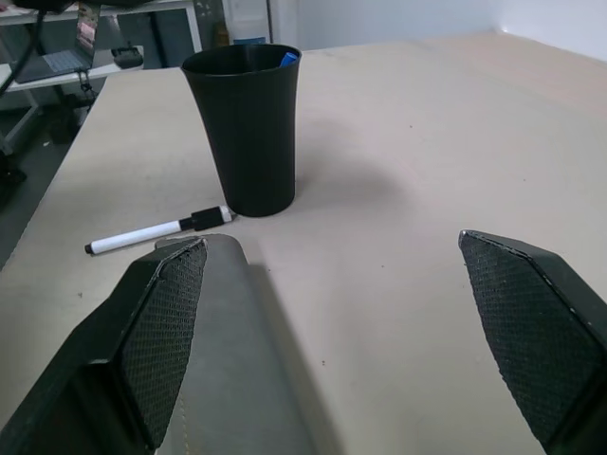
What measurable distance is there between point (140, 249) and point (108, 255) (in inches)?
0.98

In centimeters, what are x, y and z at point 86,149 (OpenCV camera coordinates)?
(-24.3, -9.0, 43.7)

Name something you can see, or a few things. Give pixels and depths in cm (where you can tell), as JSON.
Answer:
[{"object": "case", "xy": [223, 378], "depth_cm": 16.3}, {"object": "black-capped marker", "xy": [156, 233]}, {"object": "cup", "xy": [241, 124], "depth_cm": 24.9}]

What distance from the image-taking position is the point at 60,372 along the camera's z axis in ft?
0.183

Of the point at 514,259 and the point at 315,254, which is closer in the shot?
the point at 514,259

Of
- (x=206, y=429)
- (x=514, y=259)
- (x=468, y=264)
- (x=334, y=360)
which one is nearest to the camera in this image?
(x=514, y=259)

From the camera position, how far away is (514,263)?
7.7cm

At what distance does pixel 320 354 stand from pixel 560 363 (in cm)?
14.8

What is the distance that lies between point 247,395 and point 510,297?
4.64 inches

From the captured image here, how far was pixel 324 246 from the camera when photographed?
27.4cm

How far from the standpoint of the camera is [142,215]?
1.052ft

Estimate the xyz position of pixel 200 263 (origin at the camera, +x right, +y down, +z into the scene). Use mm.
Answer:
(-25, 10, 99)

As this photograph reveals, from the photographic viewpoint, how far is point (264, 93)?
0.238m

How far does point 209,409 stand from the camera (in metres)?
0.153

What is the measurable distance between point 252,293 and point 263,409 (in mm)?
68

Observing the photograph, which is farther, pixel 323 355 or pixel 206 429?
pixel 323 355

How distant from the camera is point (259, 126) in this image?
0.253 m

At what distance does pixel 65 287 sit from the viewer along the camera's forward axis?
0.258 meters
